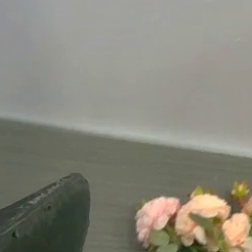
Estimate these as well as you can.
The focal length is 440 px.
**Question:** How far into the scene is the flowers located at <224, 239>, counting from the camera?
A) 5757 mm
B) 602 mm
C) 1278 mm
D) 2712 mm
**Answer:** B)

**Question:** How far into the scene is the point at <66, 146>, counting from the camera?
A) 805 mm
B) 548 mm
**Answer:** A)

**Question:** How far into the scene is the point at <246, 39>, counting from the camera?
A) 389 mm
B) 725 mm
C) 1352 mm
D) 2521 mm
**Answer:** B)

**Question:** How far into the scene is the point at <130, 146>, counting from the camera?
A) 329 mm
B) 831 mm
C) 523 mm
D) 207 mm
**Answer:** B)

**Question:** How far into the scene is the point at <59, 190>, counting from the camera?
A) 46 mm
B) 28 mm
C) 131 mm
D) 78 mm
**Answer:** C)

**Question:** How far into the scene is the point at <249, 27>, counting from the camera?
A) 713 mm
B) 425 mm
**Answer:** A)

